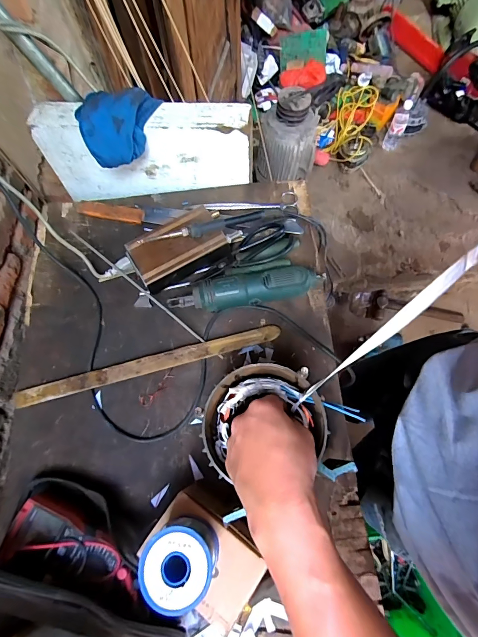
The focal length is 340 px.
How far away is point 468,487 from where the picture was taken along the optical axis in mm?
288

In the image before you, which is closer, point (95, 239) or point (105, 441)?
point (105, 441)

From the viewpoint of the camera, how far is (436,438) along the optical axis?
0.332 m

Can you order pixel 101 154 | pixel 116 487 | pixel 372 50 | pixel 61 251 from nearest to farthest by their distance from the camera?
pixel 116 487 < pixel 101 154 < pixel 61 251 < pixel 372 50

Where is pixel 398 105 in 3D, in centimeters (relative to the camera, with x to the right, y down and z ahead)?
(61.3, -82.1, 130.2)

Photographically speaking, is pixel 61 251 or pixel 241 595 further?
pixel 61 251

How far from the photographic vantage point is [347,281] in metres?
1.342

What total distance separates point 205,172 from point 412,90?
1.177 metres

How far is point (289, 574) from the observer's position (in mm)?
226

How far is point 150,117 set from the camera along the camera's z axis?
1.661ft

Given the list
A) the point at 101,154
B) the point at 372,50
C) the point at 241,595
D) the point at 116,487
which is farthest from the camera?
the point at 372,50

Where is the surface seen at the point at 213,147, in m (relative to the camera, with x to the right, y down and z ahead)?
(-0.041, -0.271, 0.536)

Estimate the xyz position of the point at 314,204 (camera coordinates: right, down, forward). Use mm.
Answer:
(304, -457, 1359)

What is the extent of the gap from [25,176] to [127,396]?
1.705ft

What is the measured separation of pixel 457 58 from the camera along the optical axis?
1.147m

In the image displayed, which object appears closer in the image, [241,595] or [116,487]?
[241,595]

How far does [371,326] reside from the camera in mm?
1260

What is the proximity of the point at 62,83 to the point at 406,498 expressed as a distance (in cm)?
69.0

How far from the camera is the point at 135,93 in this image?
491mm

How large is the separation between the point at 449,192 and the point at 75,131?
136.3 cm

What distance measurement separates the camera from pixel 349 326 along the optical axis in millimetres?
1260

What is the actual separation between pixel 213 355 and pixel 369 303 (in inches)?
39.18

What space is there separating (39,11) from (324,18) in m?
1.094
